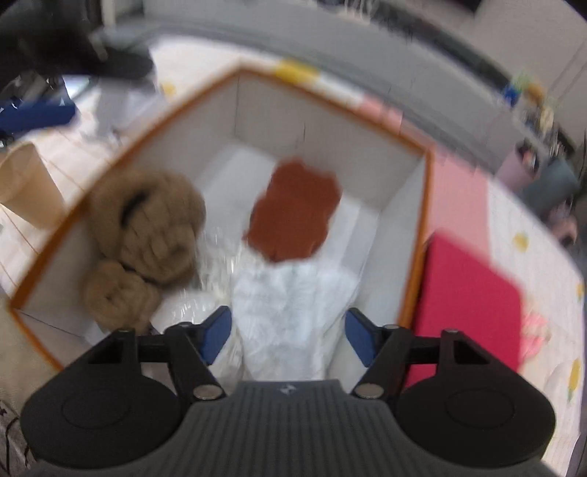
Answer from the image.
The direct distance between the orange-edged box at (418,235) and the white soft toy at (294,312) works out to 11.3 cm.
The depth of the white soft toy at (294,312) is 21.5 cm.
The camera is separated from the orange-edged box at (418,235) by 18.2 cm.
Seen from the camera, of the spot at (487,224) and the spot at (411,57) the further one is the spot at (411,57).
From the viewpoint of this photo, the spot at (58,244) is 12.8 cm away.
